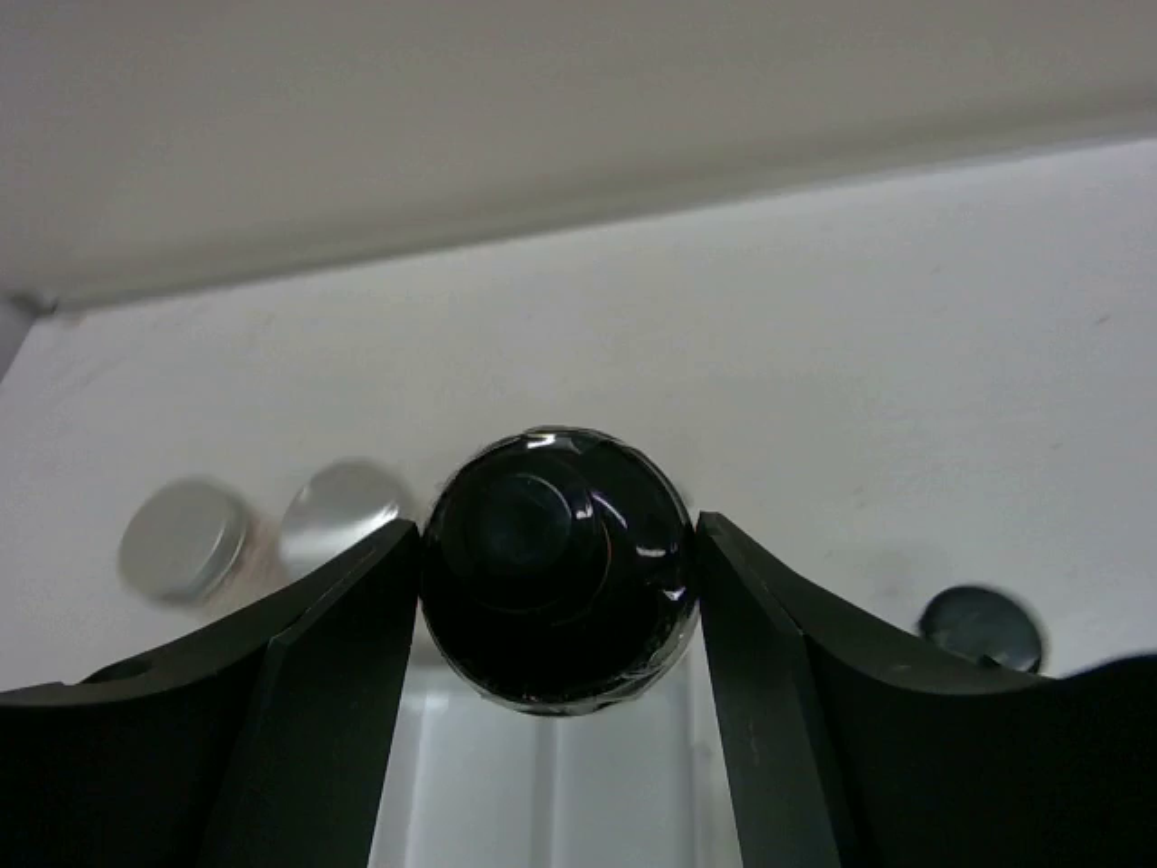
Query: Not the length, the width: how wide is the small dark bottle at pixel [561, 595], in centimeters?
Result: ~5.2 centimeters
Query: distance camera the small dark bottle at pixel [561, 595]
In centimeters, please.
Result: ~12.9 centimeters
